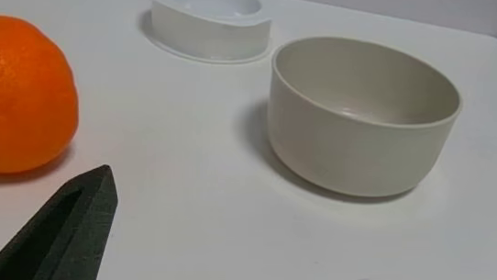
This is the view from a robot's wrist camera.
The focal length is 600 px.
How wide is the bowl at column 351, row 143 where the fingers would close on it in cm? 10.1 cm
